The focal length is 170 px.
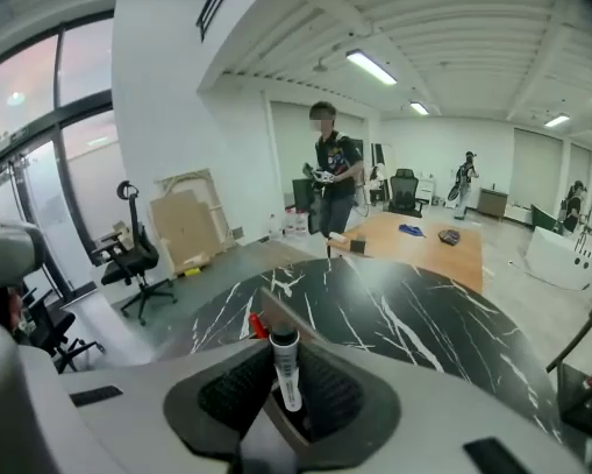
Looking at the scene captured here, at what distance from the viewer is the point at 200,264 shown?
82.79 inches

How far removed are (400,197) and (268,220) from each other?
252.4 centimetres

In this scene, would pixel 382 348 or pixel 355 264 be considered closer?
pixel 382 348

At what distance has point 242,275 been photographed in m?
2.008

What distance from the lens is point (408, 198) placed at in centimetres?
291.2

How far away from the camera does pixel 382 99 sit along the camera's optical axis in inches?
149.04

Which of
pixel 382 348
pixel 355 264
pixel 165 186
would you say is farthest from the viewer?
pixel 165 186

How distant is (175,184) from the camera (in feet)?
6.941

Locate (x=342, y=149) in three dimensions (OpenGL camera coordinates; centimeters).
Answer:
(40.6, 75.7, -144.0)

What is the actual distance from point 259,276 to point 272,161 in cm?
308.6

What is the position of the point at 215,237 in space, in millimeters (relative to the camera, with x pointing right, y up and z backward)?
(-1201, 11, -2482)

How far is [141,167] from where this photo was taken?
185.5cm

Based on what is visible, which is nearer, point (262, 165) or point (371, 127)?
point (262, 165)

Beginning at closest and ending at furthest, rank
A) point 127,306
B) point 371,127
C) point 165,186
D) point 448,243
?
point 448,243
point 127,306
point 165,186
point 371,127

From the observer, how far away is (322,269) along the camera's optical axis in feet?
1.789

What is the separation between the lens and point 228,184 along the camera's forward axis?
2705 mm

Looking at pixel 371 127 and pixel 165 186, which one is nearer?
pixel 165 186

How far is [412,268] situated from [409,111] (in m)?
6.261

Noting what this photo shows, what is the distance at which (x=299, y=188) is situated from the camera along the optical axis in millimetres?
3352

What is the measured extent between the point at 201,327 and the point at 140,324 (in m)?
1.678

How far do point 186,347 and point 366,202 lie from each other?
5699 mm

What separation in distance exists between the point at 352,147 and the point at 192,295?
2.147 meters

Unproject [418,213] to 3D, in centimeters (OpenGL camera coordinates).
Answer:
(207.1, 42.0, -268.8)
